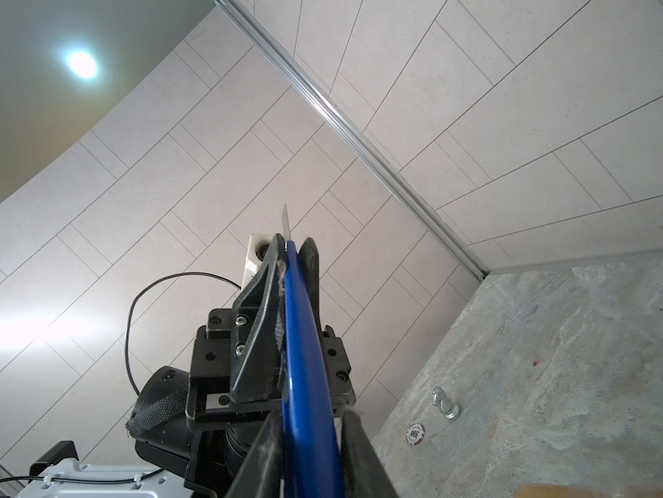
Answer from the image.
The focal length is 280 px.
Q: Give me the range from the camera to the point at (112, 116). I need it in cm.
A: 64.6 centimetres
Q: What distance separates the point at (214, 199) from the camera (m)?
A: 0.671 metres
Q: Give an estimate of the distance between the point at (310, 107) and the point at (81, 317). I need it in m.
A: 0.720 metres
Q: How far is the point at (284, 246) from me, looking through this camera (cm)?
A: 13.9 centimetres
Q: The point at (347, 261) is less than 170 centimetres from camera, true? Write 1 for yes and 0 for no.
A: 1
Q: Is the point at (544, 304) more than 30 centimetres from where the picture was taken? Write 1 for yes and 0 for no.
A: 1
